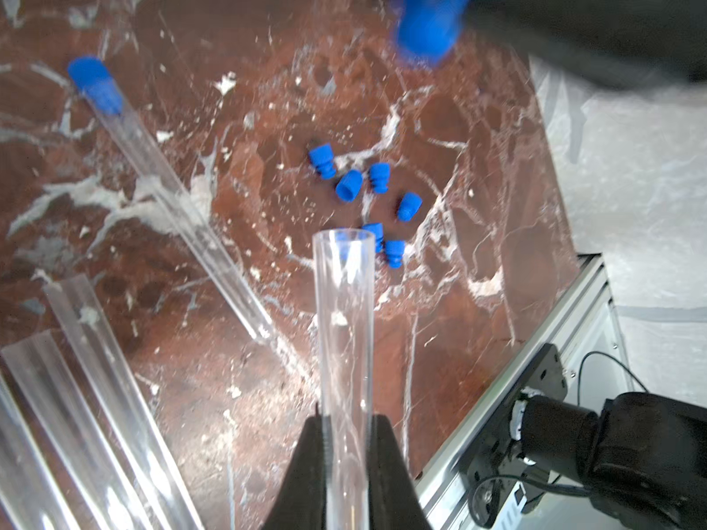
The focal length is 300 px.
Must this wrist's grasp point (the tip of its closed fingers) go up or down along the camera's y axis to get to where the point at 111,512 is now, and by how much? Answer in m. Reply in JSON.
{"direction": "down", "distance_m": 0.062}

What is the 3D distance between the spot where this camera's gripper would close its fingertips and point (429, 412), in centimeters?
19.6

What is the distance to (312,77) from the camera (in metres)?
0.22

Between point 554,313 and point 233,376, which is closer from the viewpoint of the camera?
point 233,376

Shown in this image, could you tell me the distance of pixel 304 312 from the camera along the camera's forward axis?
0.20 meters

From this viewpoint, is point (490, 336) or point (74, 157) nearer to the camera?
point (74, 157)

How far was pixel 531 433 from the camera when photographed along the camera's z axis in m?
0.30

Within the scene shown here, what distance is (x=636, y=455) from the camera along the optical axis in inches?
8.80

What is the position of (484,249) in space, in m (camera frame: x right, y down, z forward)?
(0.141, -0.016, 0.323)

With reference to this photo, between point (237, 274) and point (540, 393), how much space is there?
343mm

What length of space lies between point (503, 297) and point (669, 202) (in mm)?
295

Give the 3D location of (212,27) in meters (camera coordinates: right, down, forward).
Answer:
(-0.087, -0.136, 0.180)

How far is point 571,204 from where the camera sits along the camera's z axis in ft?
1.62

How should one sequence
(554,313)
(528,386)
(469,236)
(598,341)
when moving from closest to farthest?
(469,236), (528,386), (554,313), (598,341)

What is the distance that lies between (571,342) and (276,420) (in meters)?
0.42

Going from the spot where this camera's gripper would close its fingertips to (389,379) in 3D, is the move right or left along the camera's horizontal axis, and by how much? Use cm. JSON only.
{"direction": "right", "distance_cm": 3.0}

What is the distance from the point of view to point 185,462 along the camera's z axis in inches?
6.33

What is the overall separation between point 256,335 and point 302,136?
0.13 metres

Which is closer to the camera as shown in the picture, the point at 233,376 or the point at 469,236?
the point at 233,376

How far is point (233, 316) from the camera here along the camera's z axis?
0.18 metres

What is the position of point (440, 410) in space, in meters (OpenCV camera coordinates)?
(0.079, 0.124, 0.273)

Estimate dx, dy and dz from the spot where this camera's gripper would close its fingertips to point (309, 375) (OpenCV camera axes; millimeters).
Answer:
(-29, 20, 108)

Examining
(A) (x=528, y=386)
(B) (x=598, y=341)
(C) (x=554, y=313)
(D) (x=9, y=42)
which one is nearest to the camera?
(D) (x=9, y=42)

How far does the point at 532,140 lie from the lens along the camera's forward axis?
39.1cm

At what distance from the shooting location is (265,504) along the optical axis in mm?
183

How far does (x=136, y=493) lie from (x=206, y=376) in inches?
2.29

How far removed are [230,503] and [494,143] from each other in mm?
390
